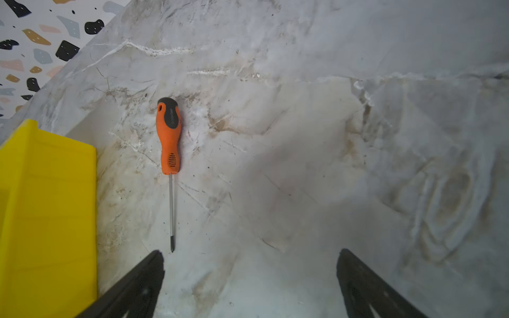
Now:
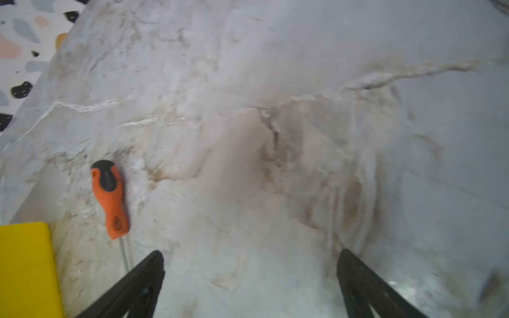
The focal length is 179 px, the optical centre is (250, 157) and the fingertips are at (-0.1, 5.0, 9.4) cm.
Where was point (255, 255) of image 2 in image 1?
[318, 224]
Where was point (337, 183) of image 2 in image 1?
[438, 170]
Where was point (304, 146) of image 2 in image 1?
[401, 126]
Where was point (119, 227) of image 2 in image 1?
[173, 164]
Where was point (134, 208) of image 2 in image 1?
[189, 151]
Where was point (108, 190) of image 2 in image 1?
[170, 126]
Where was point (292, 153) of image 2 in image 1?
[385, 130]
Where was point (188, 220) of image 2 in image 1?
[247, 174]
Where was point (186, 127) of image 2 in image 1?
[261, 85]
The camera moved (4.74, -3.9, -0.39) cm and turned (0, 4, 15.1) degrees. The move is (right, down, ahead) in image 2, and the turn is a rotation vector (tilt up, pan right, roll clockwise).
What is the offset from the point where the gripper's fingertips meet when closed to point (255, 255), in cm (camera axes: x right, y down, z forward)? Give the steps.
Match in image 1: (318, 224)
Lens distortion: small
With the camera's turn undone = (318, 224) rotated by (0, -4, -15.1) degrees = (319, 204)
Shift in x = 319 − 255 = 64 px
Pixels from centre = 319 − 250 = 69 px
Depth = (focal length × move right − pixels from centre × move ahead) / shift = (179 × 4.74 − 69 × (-0.39)) / 64 = (848.46 − (-26.91)) / 64 = 875.37 / 64 = 13.7 cm
Right of the camera ≈ 0.4 cm
Down from the camera ≈ 7.0 cm
Offset = (right, down, depth) − fingertips = (0.4, 7.0, 13.7) − (-0.1, 5.0, 9.4) = (0.5, 2.0, 4.3) cm
Is that point where the fingertips would close? no
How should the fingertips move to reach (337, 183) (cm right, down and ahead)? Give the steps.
Match in image 1: (438, 170)
Lens distortion: small
With the camera's turn undone = (438, 170) rotated by (0, -4, -15.1) degrees = (411, 125)
Shift in x = 411 − 337 = 74 px
Pixels from centre = 411 − 250 = 161 px
Depth = (focal length × move right − pixels from centre × move ahead) / shift = (179 × 4.74 − 161 × (-0.39)) / 74 = (848.46 − (-62.79)) / 74 = 911.25 / 74 = 12.3 cm
Right of the camera = (x − centre x) × depth / focal length = (337 − 250) × 12.3 / 179 = 6.0 cm
Down from the camera = (y − centre y) × depth / focal length = (183 − 157) × 12.3 / 179 = 1.8 cm
Offset = (right, down, depth) − fingertips = (6.0, 1.8, 12.3) − (-0.1, 5.0, 9.4) = (6.1, -3.2, 2.9) cm
Is that point where the fingertips would close? no
